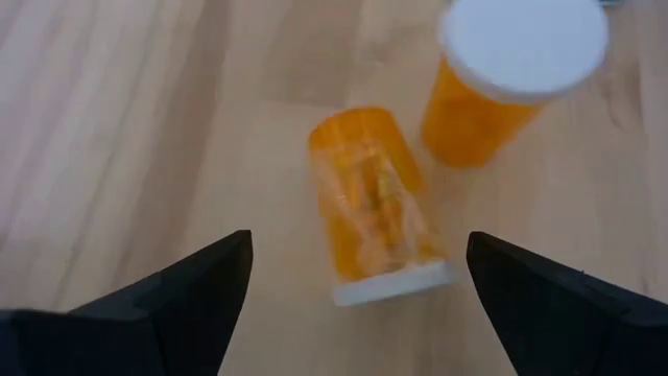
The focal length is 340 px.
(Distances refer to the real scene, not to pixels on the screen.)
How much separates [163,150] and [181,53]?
0.06 m

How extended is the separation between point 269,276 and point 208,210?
0.142 ft

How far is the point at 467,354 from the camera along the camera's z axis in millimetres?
132

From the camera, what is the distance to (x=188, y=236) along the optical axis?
6.10 inches

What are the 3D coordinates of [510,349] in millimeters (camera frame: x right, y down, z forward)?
(45, 41, 87)

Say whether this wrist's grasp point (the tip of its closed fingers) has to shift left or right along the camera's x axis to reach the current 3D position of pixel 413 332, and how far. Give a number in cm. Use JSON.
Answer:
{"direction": "right", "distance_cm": 2.1}

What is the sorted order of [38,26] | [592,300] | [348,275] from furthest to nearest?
[38,26]
[348,275]
[592,300]

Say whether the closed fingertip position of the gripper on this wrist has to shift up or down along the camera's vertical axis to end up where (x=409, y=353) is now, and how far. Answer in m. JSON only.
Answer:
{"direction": "down", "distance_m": 0.046}

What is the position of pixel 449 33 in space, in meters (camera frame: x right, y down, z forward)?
(0.033, -0.046, 0.097)

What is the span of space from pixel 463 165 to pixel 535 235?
0.138 feet

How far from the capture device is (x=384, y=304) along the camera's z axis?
14.0 centimetres

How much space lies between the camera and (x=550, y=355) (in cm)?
7.4

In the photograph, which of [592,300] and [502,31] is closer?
[592,300]

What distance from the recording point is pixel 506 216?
147 millimetres

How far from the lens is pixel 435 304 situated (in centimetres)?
13.9

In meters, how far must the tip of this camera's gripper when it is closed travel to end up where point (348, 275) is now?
0.01

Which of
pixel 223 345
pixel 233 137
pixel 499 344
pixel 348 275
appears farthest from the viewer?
pixel 233 137

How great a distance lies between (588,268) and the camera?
0.14 meters

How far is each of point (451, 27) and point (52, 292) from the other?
0.20m

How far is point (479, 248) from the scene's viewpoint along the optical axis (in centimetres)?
10.1

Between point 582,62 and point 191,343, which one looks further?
point 582,62

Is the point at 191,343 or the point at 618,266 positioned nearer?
the point at 191,343

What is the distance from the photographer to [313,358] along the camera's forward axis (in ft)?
0.45

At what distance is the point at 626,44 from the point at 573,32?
0.11 m

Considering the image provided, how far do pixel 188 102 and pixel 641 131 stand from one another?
21.9cm

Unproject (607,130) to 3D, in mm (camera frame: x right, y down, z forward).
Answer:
(126, -28, 154)

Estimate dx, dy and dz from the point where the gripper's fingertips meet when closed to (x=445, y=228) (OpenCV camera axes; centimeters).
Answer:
(3.7, -0.3, 3.8)
